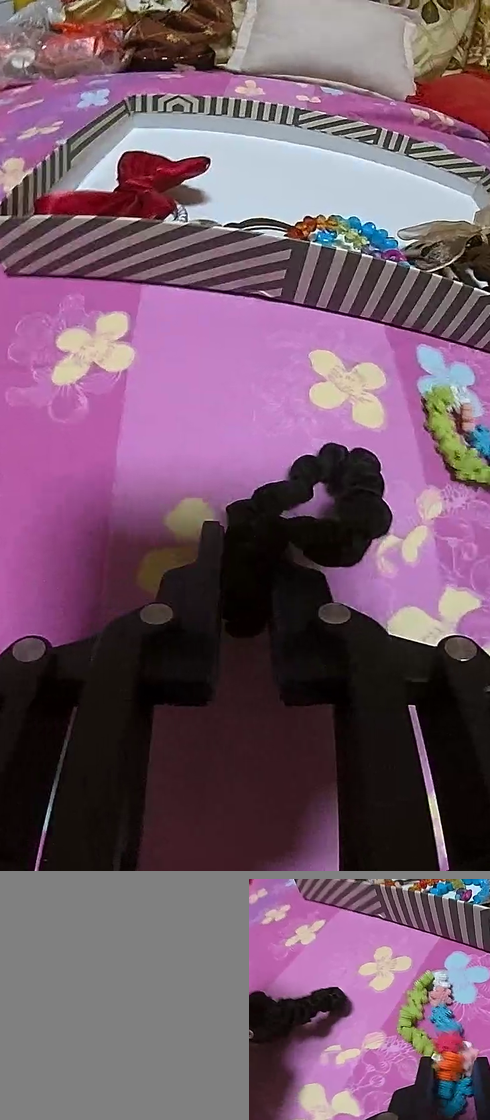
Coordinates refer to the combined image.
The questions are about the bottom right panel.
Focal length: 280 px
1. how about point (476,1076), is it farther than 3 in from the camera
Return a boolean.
True
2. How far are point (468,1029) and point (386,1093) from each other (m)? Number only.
0.055
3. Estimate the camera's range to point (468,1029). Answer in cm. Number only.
14.0
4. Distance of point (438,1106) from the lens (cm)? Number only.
11.7
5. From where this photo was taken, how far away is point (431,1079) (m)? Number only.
0.103
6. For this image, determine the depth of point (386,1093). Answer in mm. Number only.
135
